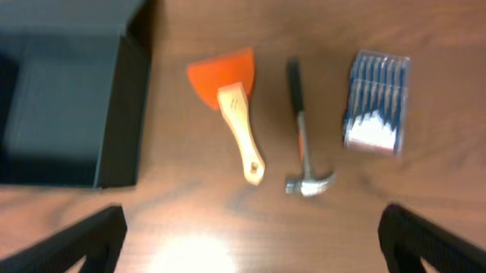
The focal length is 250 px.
Can you confirm the jaws are lined up with the orange blade to within 0.05 m?
yes
Sideways adjustment for the hammer? A rough figure will do. Tell me briefly.
Best guess: 0.09 m right.
Tell me the along-axis distance from the gripper's tips to the orange blade. A rough figure will do. Tell me briefly.
Close to 0.28 m.
How far ahead of your fingertips is the hammer, counting only the way the gripper faces? A rough figure will do. Tell me briefly.
Still 0.19 m.
